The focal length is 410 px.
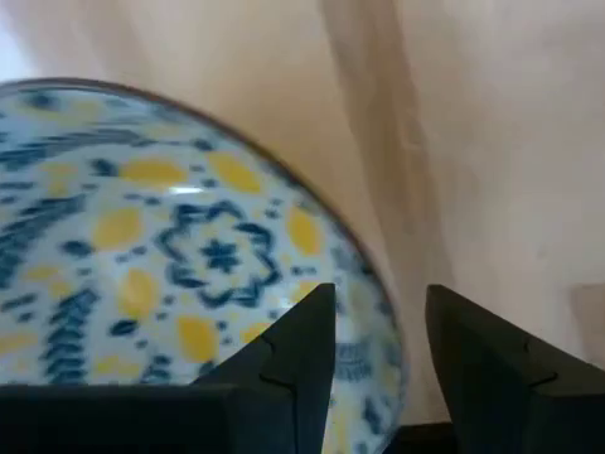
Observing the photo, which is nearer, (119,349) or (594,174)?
(594,174)

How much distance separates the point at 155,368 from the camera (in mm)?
155

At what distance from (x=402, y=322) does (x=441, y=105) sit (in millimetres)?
76

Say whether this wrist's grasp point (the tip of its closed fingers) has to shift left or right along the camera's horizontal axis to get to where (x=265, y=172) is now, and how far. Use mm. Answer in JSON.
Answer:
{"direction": "left", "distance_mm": 33}

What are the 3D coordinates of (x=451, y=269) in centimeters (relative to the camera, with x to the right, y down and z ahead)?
(5.0, 1.4, 13.1)

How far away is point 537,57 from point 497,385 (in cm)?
8.5

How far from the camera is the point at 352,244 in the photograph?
13.4 cm

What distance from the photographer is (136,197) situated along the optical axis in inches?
5.32

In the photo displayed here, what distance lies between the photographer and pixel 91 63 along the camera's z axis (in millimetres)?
131

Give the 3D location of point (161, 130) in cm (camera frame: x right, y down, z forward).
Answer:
(-4.1, -2.8, 12.5)

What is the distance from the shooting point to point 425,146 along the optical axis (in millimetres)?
117

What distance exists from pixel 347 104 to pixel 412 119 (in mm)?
19

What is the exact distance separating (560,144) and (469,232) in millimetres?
36

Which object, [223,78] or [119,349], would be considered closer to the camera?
[223,78]

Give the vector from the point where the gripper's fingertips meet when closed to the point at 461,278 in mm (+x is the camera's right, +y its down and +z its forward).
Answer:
(32, -2, 24)

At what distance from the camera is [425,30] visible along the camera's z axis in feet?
0.34

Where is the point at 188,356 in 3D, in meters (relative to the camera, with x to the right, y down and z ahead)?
(-0.041, 0.047, 0.153)

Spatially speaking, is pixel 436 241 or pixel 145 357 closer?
pixel 436 241

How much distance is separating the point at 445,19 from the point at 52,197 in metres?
0.13

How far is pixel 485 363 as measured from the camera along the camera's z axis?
6.8 centimetres

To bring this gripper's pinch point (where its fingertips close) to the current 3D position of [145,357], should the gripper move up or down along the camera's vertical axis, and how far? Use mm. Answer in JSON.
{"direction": "down", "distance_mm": 28}

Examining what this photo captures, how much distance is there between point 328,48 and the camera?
0.369 feet

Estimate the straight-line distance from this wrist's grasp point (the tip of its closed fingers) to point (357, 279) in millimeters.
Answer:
29

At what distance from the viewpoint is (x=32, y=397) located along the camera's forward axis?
0.04 meters

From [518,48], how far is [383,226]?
0.06 meters
